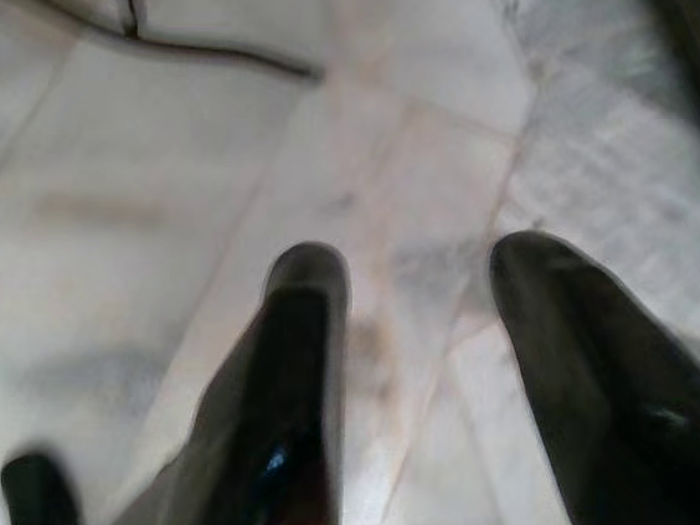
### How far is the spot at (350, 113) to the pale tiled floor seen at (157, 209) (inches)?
11.5 inches

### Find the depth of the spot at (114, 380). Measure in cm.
62.5 centimeters

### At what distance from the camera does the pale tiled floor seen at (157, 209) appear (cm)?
66.4 centimeters

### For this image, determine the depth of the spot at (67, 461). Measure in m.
0.609 meters

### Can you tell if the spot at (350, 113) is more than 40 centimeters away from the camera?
Yes

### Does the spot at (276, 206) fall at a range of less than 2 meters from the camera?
Yes

